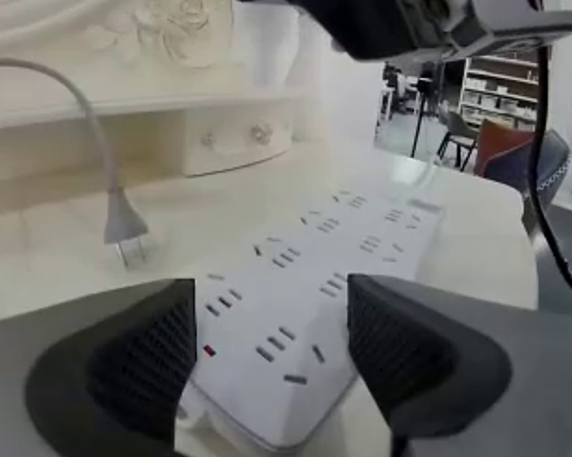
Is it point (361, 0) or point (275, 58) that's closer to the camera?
Point (361, 0)

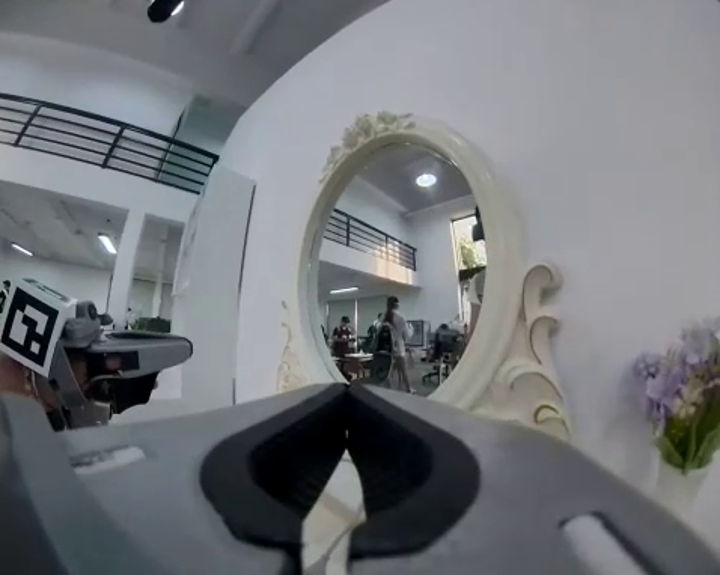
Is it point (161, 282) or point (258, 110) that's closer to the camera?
Point (258, 110)

